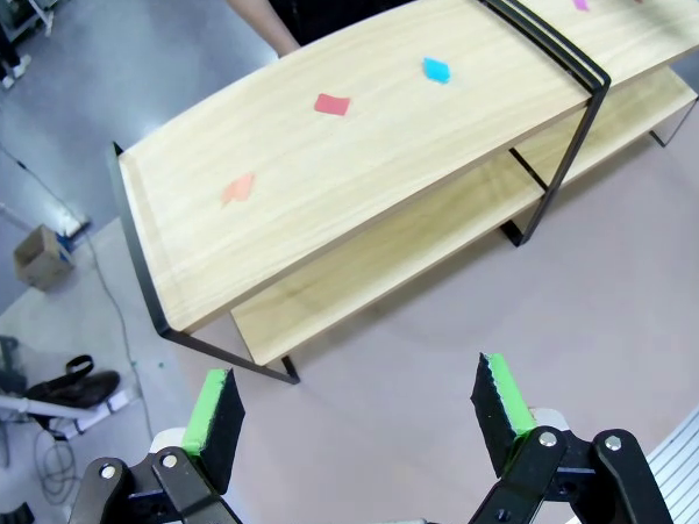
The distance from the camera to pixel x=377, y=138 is 31.7 cm.
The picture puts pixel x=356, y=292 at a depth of 46.5 cm.
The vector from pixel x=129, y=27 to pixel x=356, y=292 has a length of 311.6 cm.
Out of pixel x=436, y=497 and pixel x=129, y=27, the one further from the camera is pixel x=129, y=27.
